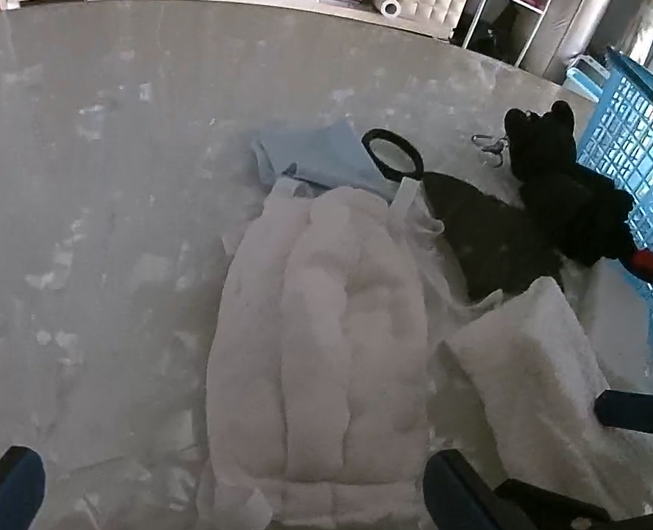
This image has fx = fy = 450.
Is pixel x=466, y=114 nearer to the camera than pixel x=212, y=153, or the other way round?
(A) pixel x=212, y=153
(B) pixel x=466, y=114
A
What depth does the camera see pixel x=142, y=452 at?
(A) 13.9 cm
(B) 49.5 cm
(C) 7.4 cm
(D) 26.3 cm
A
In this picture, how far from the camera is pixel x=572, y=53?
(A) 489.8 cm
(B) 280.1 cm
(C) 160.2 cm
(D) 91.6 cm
C
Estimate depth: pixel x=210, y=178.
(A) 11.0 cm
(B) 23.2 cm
B
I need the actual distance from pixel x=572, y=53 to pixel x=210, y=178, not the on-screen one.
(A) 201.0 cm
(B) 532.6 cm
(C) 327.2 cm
A
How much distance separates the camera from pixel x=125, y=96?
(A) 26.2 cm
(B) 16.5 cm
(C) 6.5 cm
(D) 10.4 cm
A
